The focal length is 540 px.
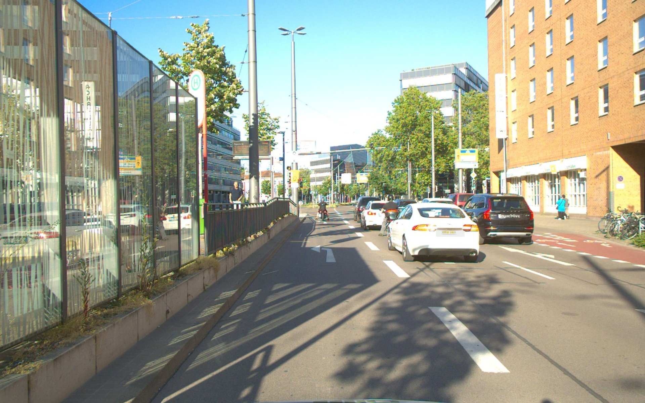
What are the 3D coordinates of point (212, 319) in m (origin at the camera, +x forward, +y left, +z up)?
(6.46, 1.38, -1.37)

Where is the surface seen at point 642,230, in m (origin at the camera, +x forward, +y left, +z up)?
(20.70, -12.02, -1.17)

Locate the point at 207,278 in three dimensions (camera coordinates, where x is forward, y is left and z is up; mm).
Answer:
(8410, 1868, -1187)

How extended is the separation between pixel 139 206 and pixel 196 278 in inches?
62.8

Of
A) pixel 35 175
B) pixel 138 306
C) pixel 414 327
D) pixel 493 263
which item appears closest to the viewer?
pixel 35 175

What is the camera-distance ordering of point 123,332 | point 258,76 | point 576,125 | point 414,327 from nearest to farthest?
point 123,332 < point 414,327 < point 258,76 < point 576,125

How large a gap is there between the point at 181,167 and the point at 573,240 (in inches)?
702

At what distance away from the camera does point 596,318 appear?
7234mm

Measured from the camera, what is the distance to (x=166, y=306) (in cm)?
619

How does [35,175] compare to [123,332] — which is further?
[123,332]

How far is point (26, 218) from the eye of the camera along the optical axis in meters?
3.93

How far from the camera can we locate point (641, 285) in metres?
10.2

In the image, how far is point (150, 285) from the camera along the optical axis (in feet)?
20.2

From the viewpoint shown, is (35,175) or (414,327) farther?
(414,327)

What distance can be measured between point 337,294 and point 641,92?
28.0m

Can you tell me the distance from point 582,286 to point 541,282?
72 cm

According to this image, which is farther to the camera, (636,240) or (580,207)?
(580,207)

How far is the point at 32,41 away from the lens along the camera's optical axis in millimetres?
3983

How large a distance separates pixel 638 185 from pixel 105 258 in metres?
34.6

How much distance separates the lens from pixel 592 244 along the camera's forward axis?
766 inches

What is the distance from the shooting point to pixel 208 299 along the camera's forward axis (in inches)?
297

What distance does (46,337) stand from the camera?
410cm

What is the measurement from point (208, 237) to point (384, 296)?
14.3ft
